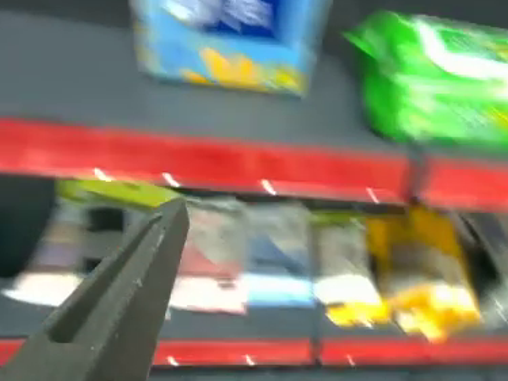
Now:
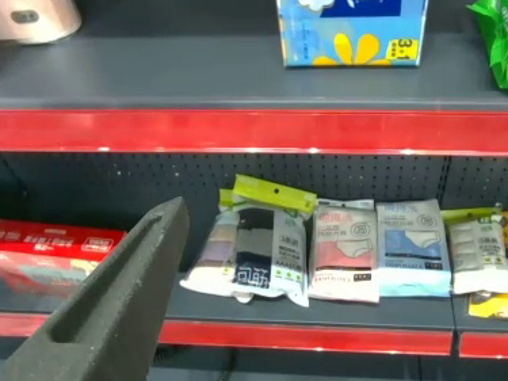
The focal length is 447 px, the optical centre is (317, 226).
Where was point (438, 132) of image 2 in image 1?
[314, 174]
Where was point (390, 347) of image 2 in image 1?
[251, 357]
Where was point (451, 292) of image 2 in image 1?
[314, 299]
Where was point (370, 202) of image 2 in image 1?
[235, 203]
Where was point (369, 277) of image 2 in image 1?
[233, 285]
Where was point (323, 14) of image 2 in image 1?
[195, 29]
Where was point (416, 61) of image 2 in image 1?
[298, 92]
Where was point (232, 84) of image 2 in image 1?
[75, 92]
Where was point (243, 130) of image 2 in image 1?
[88, 154]
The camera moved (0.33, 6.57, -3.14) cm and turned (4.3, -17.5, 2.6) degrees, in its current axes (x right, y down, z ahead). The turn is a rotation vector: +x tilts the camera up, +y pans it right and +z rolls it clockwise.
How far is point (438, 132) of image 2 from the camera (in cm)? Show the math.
Same point in image 1: (314, 174)
Lens distortion: small
Corrected for the turn = (314, 174) rotated by (-4.3, 17.5, -2.6) degrees = (453, 203)
Parallax in y = 203 - 132 = 71 px
Pixels from centre = 203 - 226 = -23 px
Depth = (focal length × move down - pixels from centre × move ahead) / parallax = (447 × 6.57 - (-23) × (-3.14)) / 71 = (2936.79 - 72.22) / 71 = 2864.57 / 71 = 40.3 cm
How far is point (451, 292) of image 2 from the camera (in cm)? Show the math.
Same point in image 1: (314, 299)
Lens distortion: small
Corrected for the turn = (314, 299) rotated by (-4.3, 17.5, -2.6) degrees = (460, 335)
Parallax in y = 335 - 292 = 43 px
Pixels from centre = 335 - 226 = 109 px
Depth = (focal length × move down - pixels from centre × move ahead) / parallax = (447 × 6.57 - 109 × (-3.14)) / 43 = (2936.79 - (-342.26)) / 43 = 3279.05 / 43 = 76.3 cm
